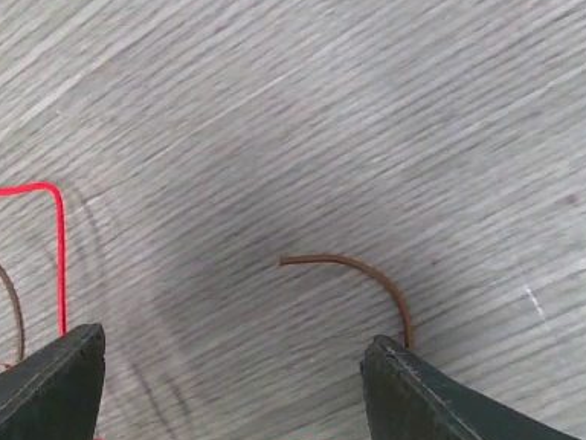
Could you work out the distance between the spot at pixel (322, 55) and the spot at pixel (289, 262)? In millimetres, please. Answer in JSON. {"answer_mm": 52}
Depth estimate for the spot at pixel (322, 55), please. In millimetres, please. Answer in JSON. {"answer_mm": 154}
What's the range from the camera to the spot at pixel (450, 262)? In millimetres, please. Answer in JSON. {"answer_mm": 147}
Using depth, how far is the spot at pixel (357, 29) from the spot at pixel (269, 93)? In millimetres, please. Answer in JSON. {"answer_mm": 26}
